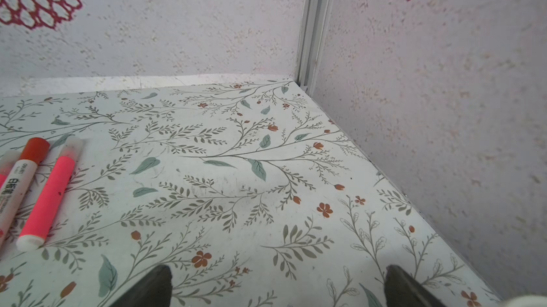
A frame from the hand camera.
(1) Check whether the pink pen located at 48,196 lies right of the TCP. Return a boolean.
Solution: False
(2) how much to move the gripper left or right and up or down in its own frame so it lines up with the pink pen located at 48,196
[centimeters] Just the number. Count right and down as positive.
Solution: -20.7, 3.4
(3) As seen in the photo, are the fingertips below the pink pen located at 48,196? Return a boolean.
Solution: True
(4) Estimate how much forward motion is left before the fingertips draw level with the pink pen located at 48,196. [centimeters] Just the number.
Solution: 10.1
